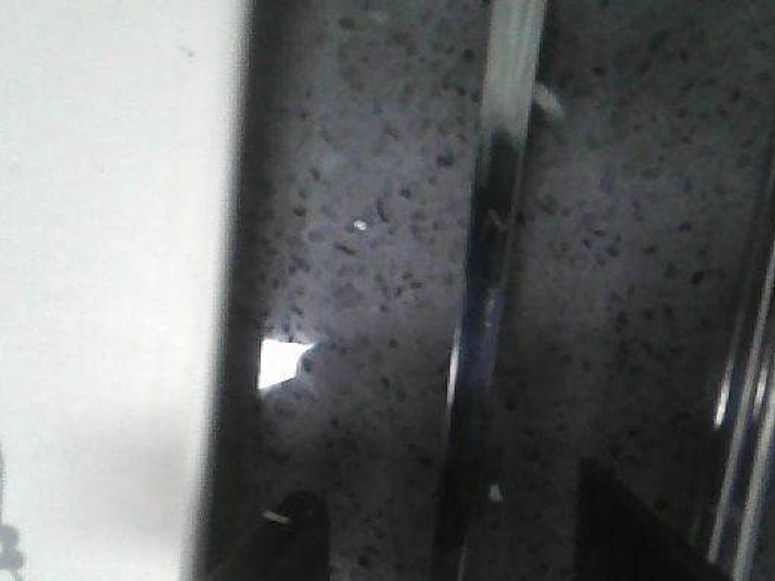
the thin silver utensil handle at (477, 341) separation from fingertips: 1.3 in
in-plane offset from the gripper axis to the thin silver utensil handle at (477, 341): right: 0.1 in and up: 1.0 in
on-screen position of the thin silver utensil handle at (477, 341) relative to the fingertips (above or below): above
